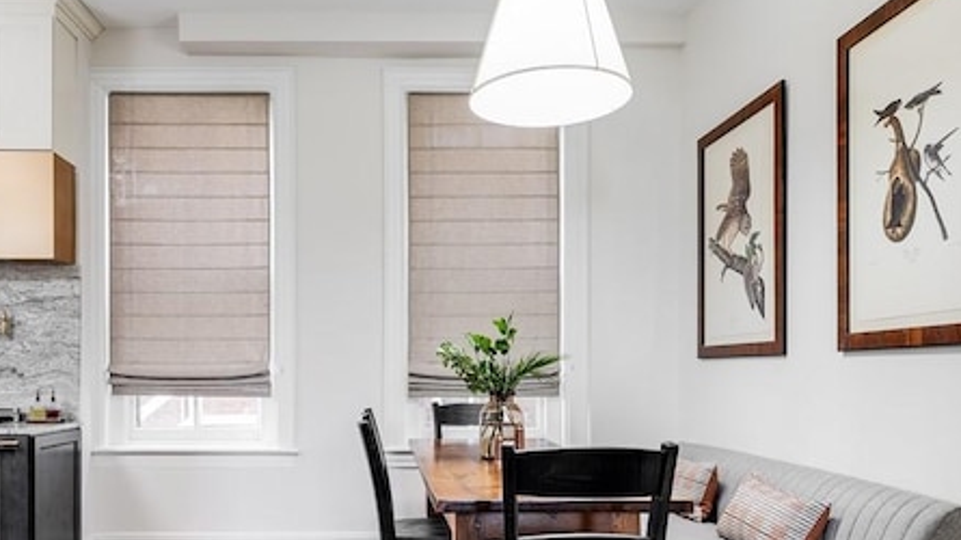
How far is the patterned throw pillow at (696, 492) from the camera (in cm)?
343.8
